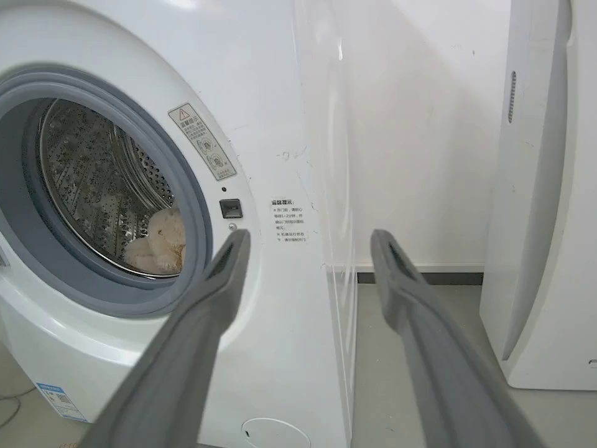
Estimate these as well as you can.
[request] Would the spot at pixel <553, 278> be more than 70 cm from the camera in this shot? Reply YES or NO.
[reply] NO
[request] Which has more distance from the camera: the spot at pixel <559, 52> or the spot at pixel <576, 429>? Use a full sentence.
[reply] In terms of distance to the camera, between the spot at pixel <576, 429> and the spot at pixel <559, 52> the larger belongs to the spot at pixel <576, 429>.
[request] How far do you reckon the spot at pixel <553, 278> is from the spot at pixel <183, 251>? Use a full sentence.
[reply] Between the spot at pixel <553, 278> and the spot at pixel <183, 251>, the distance is 62.4 cm.
